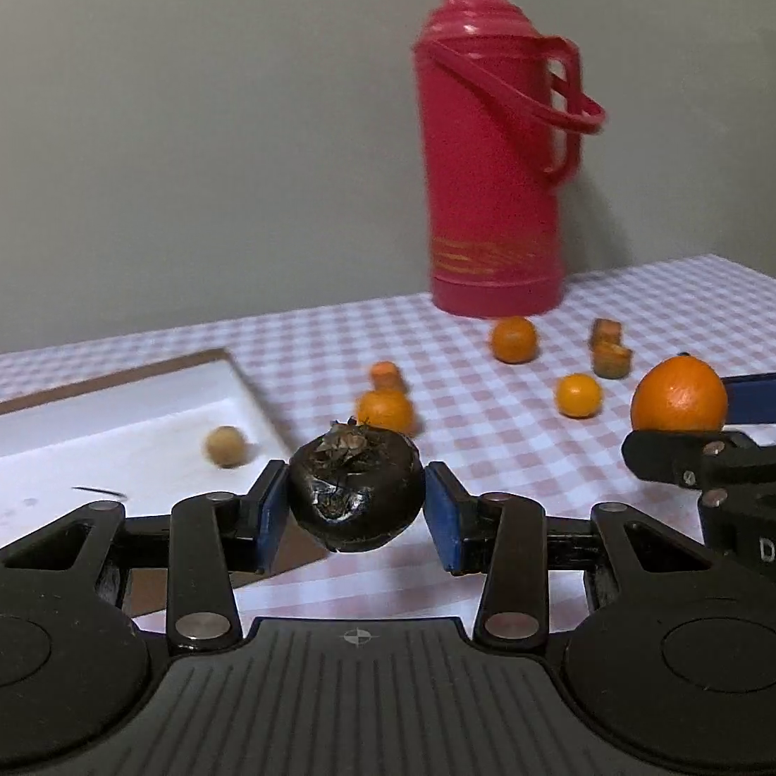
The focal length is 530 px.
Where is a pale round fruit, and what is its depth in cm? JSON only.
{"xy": [226, 447], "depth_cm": 32.3}
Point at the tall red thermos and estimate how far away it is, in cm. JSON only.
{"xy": [493, 163], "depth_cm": 48.0}
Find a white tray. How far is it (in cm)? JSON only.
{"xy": [27, 423], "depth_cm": 35.6}
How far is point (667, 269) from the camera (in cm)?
63.2
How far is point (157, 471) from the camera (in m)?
0.333
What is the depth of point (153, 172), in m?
0.592
